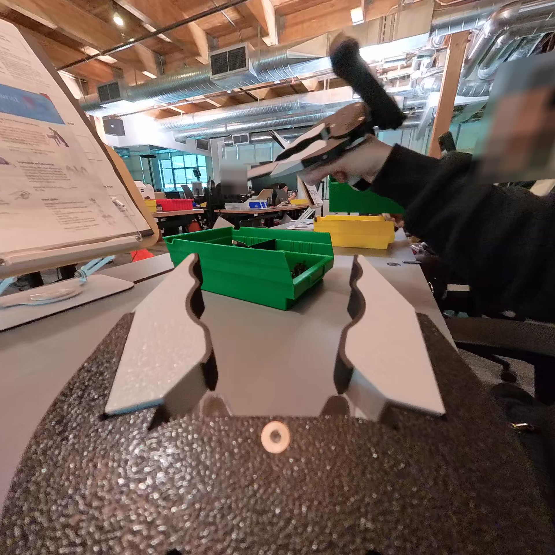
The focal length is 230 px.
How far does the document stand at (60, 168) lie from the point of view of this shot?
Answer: 391 millimetres.
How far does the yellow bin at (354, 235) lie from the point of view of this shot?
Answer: 843 millimetres.
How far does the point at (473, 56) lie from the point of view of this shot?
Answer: 2742 millimetres.
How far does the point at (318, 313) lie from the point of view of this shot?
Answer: 375 millimetres.
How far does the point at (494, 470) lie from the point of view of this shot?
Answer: 49 millimetres.
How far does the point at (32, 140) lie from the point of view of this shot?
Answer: 370 millimetres.
